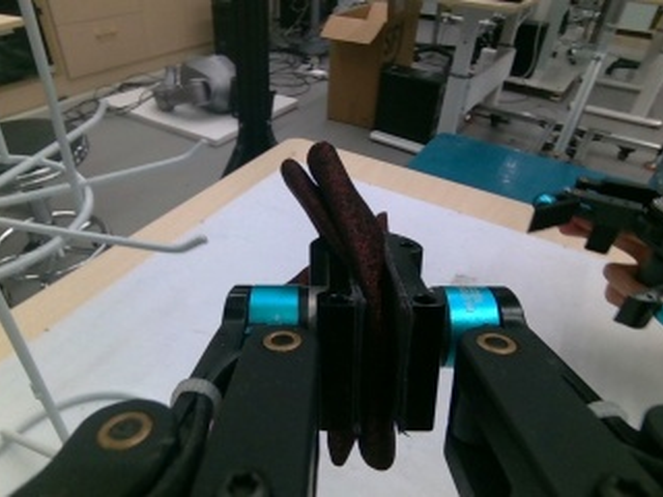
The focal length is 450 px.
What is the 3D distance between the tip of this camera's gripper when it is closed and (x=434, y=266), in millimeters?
390

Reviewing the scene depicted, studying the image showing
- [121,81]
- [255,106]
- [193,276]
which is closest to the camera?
[193,276]

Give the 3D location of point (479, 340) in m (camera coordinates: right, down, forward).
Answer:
(0.024, 0.015, 0.072)

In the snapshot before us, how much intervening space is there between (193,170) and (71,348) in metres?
1.702

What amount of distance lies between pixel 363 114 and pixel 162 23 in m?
1.487

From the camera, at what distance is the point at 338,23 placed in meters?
2.079

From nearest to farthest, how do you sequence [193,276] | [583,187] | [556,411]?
1. [556,411]
2. [583,187]
3. [193,276]

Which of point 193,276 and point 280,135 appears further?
point 280,135

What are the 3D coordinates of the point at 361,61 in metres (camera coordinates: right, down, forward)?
(0.143, -0.905, 2.172)

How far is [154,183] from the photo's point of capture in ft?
6.138

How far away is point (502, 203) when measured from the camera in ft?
2.053

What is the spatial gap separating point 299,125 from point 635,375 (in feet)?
7.096

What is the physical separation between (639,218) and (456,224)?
23.8 centimetres

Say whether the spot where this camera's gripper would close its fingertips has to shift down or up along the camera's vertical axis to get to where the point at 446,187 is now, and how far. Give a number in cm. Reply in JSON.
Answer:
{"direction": "up", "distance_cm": 9.5}

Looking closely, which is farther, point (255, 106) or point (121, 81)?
point (121, 81)

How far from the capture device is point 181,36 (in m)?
2.927

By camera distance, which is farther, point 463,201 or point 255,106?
point 255,106

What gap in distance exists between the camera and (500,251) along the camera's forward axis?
0.520m

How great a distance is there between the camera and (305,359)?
2.60 inches

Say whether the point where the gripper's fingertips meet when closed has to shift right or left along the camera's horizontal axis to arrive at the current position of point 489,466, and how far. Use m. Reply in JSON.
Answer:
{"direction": "right", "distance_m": 0.020}

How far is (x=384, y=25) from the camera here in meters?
2.090

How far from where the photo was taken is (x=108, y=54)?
8.364 feet

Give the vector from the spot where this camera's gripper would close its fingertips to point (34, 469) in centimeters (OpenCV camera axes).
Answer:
(-20.5, 14.0, 17.8)

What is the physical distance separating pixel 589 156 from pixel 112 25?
2.664 meters

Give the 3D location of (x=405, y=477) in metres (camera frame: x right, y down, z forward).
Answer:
(0.050, 0.156, 0.307)

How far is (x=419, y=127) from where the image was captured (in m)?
2.168

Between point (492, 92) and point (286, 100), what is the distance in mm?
1132
